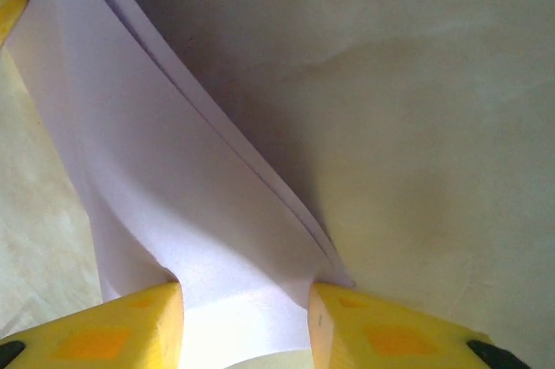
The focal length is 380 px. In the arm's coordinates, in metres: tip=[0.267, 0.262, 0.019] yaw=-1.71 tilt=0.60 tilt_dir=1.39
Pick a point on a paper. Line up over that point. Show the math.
Paper: at (187, 206)
Spot straight below the gripper: (260, 286)
Error right in the image ≈ -0.021 m
Error up in the image ≈ 0.018 m
Image right, in the arm's axes = (cos(yaw), sin(yaw)) = (cos(-1.71), sin(-1.71)) = (-0.139, -0.990)
Image up, in the arm's axes = (-sin(yaw), cos(yaw)) = (0.990, -0.139)
Move = error right × image right + error up × image up = -0.021 × (-0.139, -0.990) + 0.018 × (0.990, -0.139) = (0.021, 0.018) m
New position = tip + move = (0.267, 0.262) + (0.021, 0.018) = (0.288, 0.280) m
Length of the move = √(0.021² + 0.018²) = 0.028 m
Lined up before the move (within 0.02 m)? 0.028 ≥ 0.02, so no
